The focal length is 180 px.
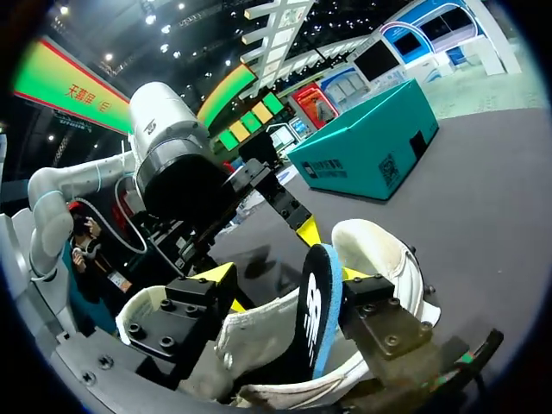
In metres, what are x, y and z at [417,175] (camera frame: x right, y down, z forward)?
(0.251, -0.042, 0.263)

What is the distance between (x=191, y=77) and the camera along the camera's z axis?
16.044ft

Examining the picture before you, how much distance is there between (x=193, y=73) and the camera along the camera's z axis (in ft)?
15.834

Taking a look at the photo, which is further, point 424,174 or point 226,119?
point 226,119

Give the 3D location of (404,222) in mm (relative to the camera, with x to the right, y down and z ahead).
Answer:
(174, 33, 213)

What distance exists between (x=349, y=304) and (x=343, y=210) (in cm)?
31.0

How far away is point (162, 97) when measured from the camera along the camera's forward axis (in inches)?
7.65

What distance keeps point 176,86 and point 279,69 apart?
14.948ft

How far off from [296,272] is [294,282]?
0.023m

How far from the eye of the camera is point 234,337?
10.2 cm

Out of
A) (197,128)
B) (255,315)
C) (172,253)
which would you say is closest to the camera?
(255,315)

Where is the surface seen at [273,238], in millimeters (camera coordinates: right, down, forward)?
(-16, 105, 473)

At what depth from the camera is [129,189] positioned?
49.0 cm

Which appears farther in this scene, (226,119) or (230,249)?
(226,119)

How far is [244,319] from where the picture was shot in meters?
0.109

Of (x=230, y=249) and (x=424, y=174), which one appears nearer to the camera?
(x=424, y=174)

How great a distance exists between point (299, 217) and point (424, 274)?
14.7 centimetres

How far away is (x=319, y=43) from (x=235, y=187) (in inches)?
363.85

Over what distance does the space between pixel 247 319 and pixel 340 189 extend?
0.366 m

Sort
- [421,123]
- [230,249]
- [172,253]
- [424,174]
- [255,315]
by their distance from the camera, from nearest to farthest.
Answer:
[255,315], [424,174], [421,123], [230,249], [172,253]

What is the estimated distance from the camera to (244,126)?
6.977 metres

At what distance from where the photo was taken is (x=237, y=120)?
6.908m

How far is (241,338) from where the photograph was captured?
0.105 metres
